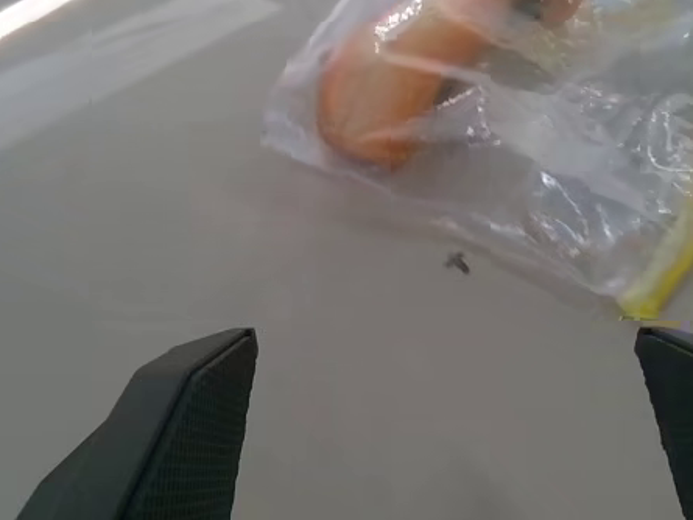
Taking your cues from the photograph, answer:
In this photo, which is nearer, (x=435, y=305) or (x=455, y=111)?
(x=435, y=305)

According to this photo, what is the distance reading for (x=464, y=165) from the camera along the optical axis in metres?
0.21

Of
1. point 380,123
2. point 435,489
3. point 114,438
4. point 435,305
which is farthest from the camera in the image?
point 380,123

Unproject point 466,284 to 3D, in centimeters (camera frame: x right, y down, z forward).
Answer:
(3.5, 0.7, 17.8)

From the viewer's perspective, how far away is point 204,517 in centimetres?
7.4

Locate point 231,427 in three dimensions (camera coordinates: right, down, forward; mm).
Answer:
(-16, 24, 88)

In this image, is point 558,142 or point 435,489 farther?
point 558,142

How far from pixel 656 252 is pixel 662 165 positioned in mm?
38

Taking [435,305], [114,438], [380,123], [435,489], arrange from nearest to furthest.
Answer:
[114,438], [435,489], [435,305], [380,123]

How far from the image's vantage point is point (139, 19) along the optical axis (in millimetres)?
340

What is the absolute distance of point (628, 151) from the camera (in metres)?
0.20

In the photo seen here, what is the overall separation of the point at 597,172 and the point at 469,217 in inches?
1.78

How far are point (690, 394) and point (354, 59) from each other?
173mm

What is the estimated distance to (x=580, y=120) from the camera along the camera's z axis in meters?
0.21

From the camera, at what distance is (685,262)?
0.17 meters

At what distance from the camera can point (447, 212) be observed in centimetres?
19.8

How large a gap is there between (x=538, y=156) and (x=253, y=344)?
13.8cm

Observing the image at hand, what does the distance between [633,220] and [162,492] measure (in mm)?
166

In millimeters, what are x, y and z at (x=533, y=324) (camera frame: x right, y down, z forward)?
(52, 18, 165)

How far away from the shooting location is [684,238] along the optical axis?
0.583ft

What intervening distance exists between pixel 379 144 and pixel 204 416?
15.4 centimetres

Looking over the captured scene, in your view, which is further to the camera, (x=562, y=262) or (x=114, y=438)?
(x=562, y=262)

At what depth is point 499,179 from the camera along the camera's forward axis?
0.20 meters
